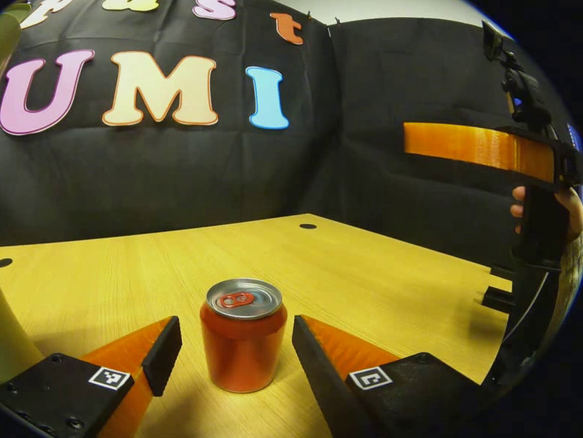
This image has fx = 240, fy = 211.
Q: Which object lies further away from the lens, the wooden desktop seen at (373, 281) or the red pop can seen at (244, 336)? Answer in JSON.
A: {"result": "wooden desktop"}
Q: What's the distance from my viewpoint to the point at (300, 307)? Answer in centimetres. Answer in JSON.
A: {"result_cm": 27.3}
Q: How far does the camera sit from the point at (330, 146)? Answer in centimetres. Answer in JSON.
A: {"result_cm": 96.8}
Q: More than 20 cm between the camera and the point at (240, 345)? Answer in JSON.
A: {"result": false}
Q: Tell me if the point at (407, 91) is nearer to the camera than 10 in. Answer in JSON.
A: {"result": false}
